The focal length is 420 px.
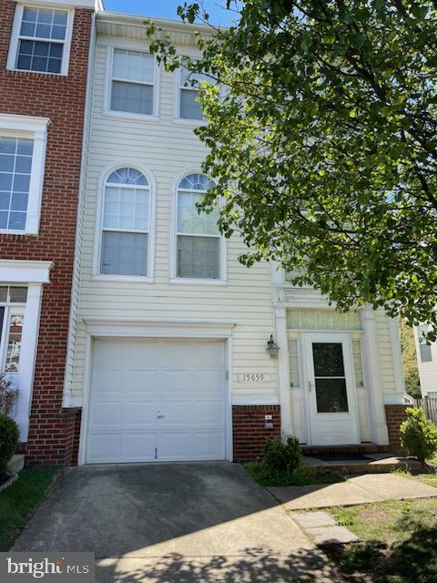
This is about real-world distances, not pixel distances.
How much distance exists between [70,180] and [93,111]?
210cm

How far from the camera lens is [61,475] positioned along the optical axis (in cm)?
657

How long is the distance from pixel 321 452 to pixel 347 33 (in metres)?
7.04

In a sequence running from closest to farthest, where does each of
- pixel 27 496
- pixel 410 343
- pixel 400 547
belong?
pixel 400 547 → pixel 27 496 → pixel 410 343

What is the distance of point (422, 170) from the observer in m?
4.55

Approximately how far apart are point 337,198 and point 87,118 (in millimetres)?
5665

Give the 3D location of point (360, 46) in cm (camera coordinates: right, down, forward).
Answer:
(111, -190, 330)

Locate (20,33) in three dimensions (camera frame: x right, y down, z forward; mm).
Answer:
(-4035, -5260, 8648)

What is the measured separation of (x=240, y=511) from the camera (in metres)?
5.33

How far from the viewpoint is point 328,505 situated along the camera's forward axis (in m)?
5.56

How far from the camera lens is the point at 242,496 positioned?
19.3 ft

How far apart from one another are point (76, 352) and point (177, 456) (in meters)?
2.70

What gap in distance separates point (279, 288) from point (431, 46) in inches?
216

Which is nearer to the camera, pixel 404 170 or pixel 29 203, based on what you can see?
pixel 404 170

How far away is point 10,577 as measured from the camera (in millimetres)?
3596

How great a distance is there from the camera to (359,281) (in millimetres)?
4648

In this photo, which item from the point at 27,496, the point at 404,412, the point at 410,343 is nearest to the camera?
the point at 27,496

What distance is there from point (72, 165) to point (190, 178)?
2470 millimetres

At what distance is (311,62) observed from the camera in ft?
13.0

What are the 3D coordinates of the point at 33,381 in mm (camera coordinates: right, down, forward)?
(-3003, 1454, 6879)

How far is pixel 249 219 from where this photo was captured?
5250 mm

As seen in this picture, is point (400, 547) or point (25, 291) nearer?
point (400, 547)

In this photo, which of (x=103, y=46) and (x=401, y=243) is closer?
(x=401, y=243)
